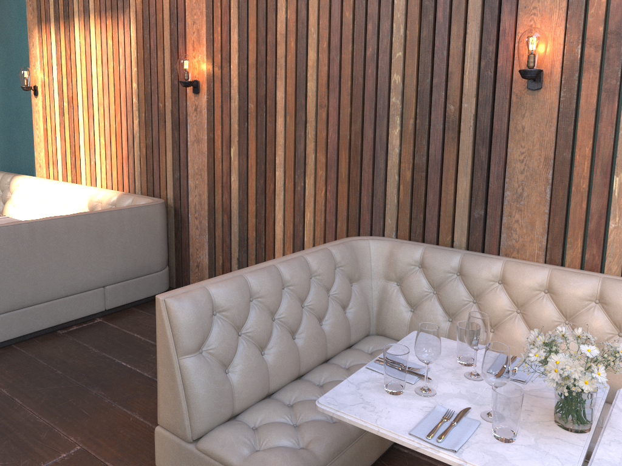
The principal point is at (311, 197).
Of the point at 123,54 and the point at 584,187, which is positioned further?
the point at 123,54

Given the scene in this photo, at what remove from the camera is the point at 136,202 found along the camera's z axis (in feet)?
16.0

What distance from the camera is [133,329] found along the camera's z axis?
13.3 ft

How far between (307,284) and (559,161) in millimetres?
1507

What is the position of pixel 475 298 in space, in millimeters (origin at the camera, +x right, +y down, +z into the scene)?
(922, 574, 3017)

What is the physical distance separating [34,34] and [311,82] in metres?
4.00

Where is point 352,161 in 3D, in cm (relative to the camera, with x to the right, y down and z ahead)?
(28, -24, 368)

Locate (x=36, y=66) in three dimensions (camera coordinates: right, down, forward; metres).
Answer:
(-3.13, -1.49, 6.13)

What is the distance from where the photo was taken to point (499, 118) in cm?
305

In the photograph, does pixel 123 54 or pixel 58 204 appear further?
pixel 58 204

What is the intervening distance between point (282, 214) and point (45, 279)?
5.80ft

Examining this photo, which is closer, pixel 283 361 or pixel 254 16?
pixel 283 361

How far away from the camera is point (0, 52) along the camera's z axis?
6.72 meters

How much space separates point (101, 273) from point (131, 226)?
0.44 meters

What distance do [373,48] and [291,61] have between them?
2.26ft

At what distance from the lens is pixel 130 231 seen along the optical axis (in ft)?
14.5

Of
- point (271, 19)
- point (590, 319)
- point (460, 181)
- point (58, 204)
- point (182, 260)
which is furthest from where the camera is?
point (58, 204)

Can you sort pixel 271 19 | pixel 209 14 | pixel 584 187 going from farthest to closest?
pixel 209 14
pixel 271 19
pixel 584 187

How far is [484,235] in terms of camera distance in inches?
127

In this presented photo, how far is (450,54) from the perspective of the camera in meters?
3.18

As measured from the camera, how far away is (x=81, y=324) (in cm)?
413

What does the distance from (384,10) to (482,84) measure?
81 centimetres

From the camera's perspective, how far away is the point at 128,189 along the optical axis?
528 cm
